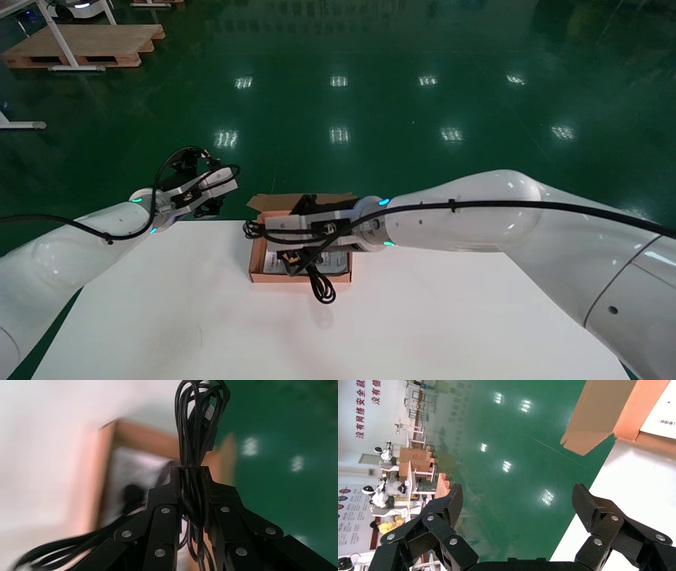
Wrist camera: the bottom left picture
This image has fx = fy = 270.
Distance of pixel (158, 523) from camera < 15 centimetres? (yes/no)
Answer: Yes.
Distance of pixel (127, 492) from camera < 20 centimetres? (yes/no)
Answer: No.
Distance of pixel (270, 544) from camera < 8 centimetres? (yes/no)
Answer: No.
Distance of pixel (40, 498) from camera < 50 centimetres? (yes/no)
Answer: Yes.
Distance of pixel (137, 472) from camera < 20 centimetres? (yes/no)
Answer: No.
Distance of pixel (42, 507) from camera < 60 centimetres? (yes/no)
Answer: Yes.
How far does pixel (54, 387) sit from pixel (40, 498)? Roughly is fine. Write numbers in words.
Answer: Fifteen centimetres.
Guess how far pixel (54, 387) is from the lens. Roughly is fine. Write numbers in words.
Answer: Thirty-six centimetres.
